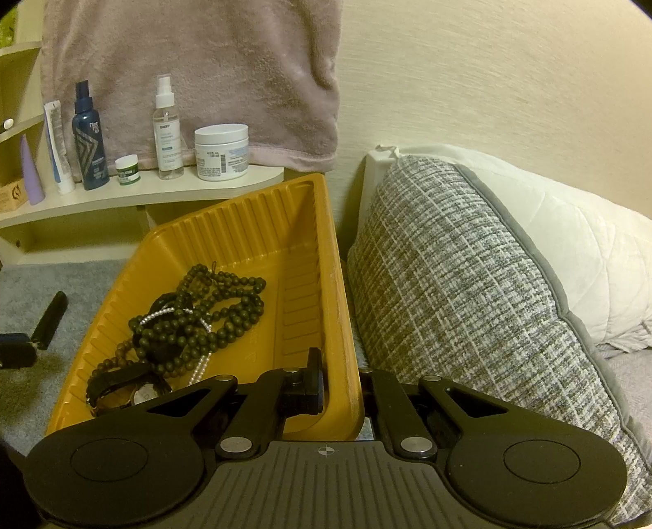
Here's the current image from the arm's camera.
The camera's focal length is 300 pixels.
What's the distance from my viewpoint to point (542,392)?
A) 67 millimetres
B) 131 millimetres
B) 131 millimetres
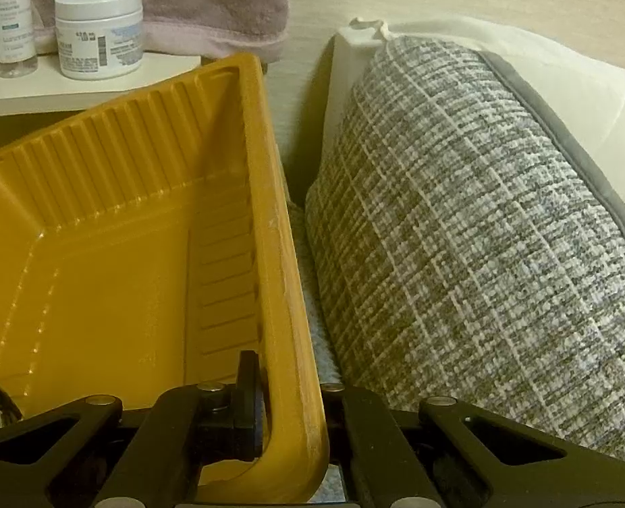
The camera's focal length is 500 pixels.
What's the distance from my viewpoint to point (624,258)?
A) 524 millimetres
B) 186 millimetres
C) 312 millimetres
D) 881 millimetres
B) 186 millimetres
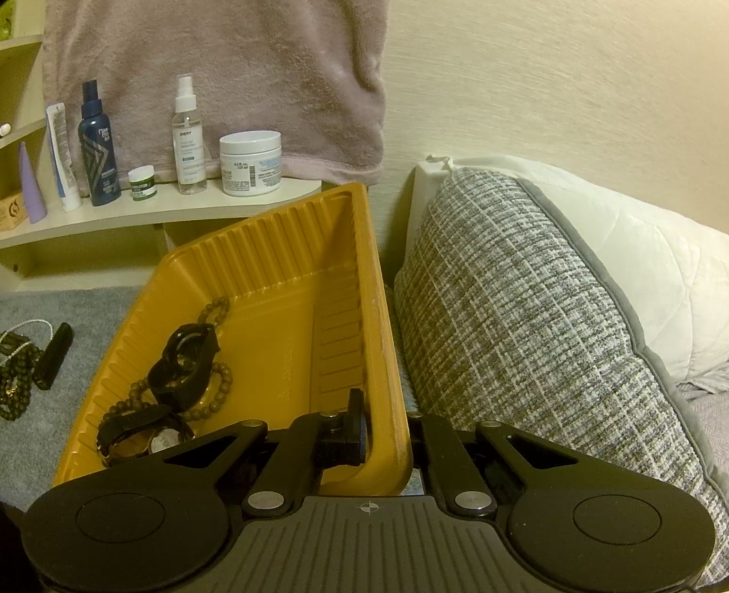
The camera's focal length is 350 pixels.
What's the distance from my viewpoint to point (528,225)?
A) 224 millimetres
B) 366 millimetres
A) 224 millimetres
